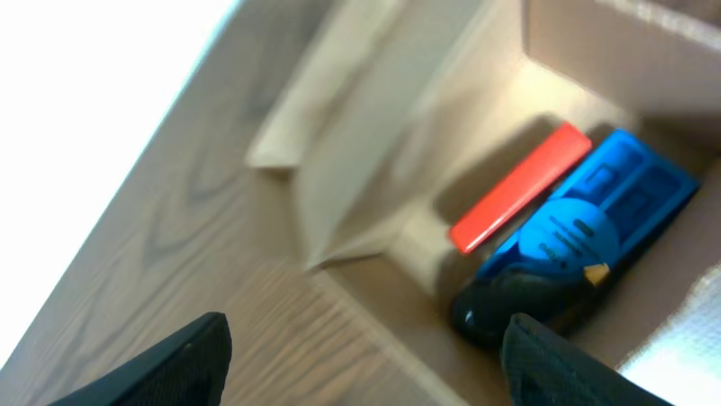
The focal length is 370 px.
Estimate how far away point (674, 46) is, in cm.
15.7
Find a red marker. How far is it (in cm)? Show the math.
Location: (564, 147)
Endpoints: (456, 247), (580, 132)
Apparent size = sqrt((580 - 456)^2 + (247 - 132)^2) = 169 px
Physical size ≈ 9.9 cm
Depth = focal length * physical size / apparent size = 370 * 9.9 / 169 = 21.7 cm
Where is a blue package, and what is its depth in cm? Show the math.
Location: (626, 187)
Endpoints: (552, 195), (617, 260)
Apparent size = sqrt((617 - 552)^2 + (260 - 195)^2) = 92 px
Physical size ≈ 5.0 cm
Depth = focal length * physical size / apparent size = 370 * 5.0 / 92 = 20.1 cm
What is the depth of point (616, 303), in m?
0.193
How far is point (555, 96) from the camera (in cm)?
24.9
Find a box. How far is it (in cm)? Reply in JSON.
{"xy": [466, 73], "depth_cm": 20.3}
